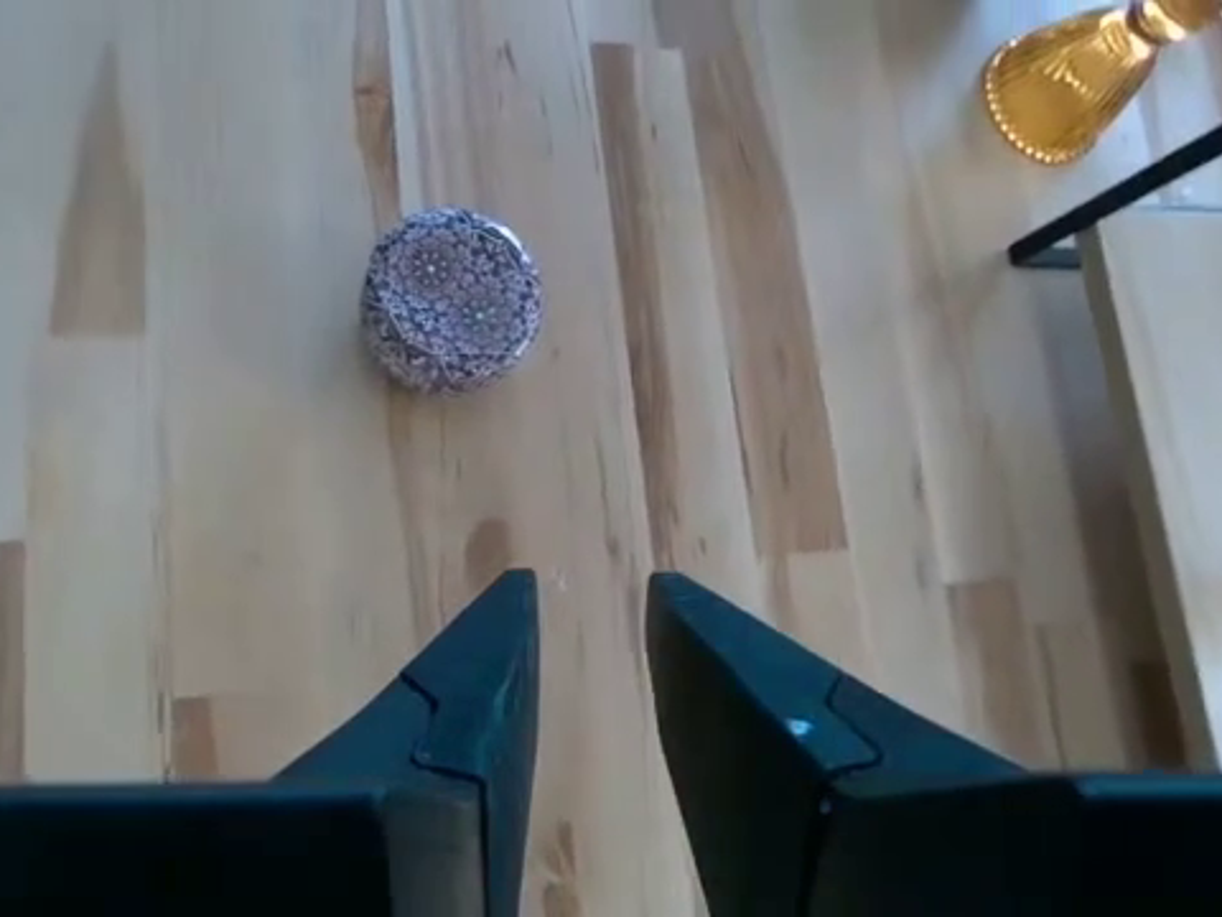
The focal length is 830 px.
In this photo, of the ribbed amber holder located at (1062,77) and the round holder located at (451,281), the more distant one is the ribbed amber holder.
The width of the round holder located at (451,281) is 6 centimetres.
